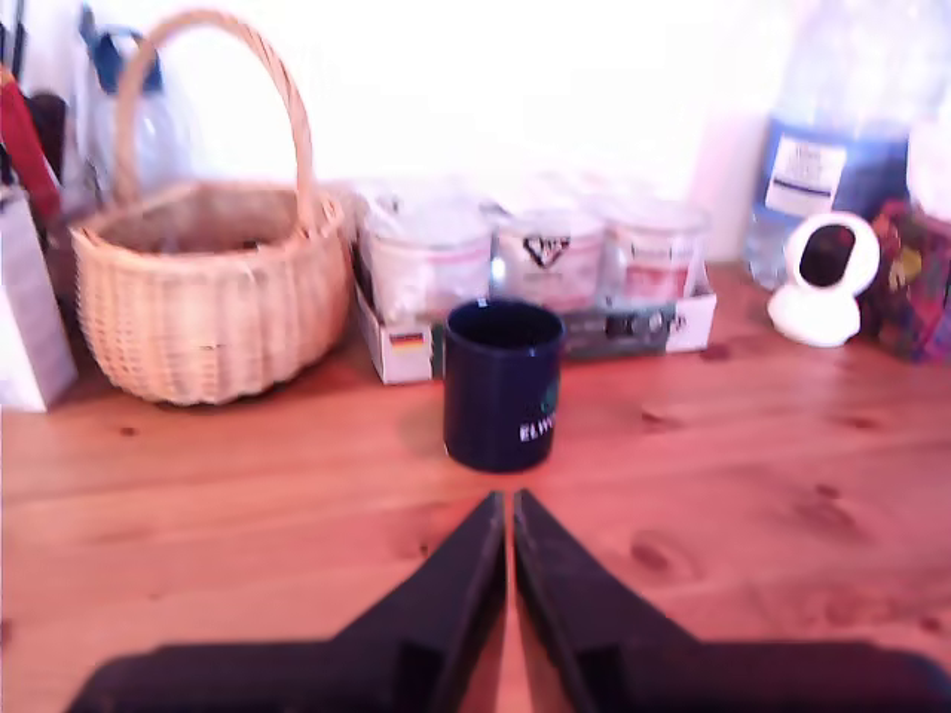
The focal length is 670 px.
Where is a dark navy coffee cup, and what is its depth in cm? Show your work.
Position in the image: (494, 404)
Edges: (502, 471), (504, 300)
Size in the image = sqrt((504 - 502)**2 + (471 - 300)**2) = 171 px
Real size ~ 12.0 cm
Distance = focal length * real size / size in the image = 670 * 12.0 / 171 = 47.0 cm
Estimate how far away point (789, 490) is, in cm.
44.8
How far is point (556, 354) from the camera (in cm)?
42.6
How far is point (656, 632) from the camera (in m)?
0.080
